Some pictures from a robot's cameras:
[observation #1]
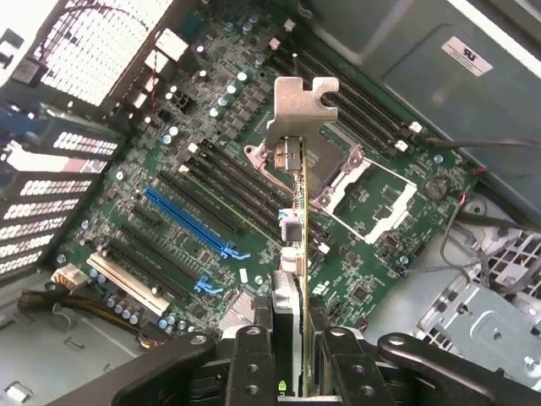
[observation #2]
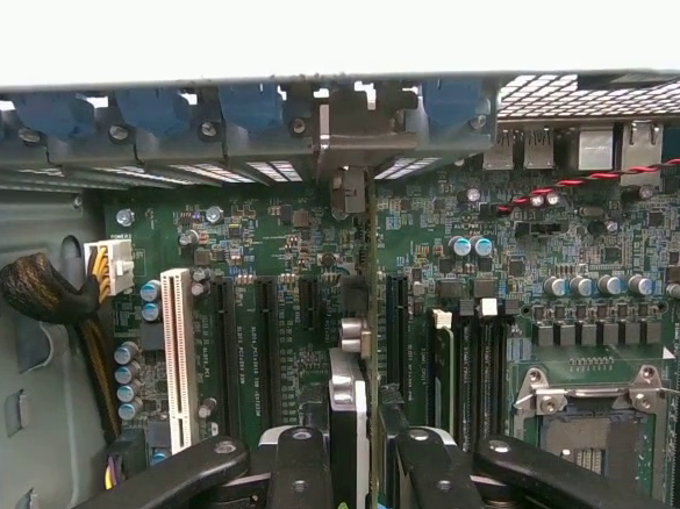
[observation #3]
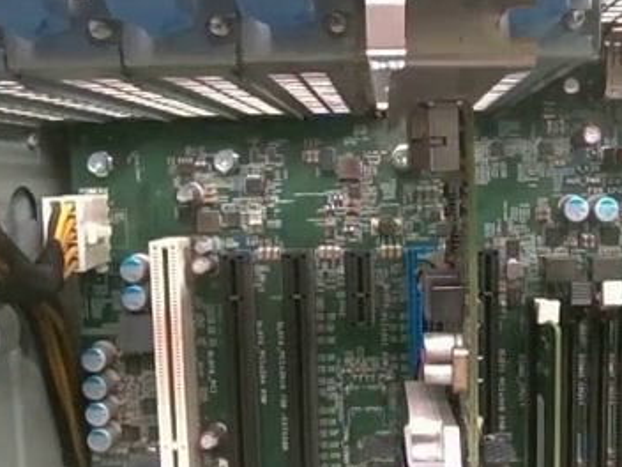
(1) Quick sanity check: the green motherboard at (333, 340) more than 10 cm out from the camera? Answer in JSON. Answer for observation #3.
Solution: {"value": true}
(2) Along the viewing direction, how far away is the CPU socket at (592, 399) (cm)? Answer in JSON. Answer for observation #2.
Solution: {"value_cm": 22.4}
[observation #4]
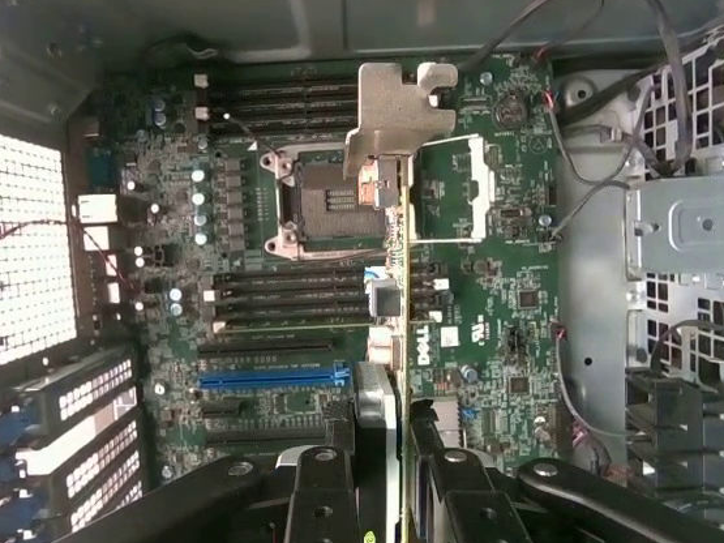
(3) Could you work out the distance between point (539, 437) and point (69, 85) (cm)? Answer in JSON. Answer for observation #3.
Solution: {"value_cm": 16.9}
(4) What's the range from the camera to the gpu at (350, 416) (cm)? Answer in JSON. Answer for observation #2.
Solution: {"value_cm": 12.5}
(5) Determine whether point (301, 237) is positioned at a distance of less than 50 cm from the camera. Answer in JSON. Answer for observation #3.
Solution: {"value": true}
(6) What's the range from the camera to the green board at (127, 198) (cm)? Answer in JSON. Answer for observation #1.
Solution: {"value_cm": 31.5}
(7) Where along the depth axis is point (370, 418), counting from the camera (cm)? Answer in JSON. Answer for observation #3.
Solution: {"value_cm": 23.5}
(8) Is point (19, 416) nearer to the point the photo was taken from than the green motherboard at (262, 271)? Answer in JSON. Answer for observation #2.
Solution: {"value": true}
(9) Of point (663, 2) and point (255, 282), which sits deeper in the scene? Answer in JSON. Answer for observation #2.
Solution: {"value": "point (255, 282)"}
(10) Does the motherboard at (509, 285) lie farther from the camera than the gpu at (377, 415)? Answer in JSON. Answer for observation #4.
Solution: {"value": true}
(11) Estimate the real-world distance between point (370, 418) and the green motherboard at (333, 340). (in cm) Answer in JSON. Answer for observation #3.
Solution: {"value_cm": 3.0}
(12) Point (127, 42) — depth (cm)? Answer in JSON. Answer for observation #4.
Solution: {"value_cm": 28.7}
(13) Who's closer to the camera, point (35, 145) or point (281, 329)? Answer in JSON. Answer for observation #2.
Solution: {"value": "point (35, 145)"}
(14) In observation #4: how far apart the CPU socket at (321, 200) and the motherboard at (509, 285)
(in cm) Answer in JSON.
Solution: {"value_cm": 13.7}
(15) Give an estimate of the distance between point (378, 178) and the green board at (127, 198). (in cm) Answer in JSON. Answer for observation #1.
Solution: {"value_cm": 23.8}
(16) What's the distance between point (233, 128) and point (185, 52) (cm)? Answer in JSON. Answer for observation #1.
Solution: {"value_cm": 7.5}
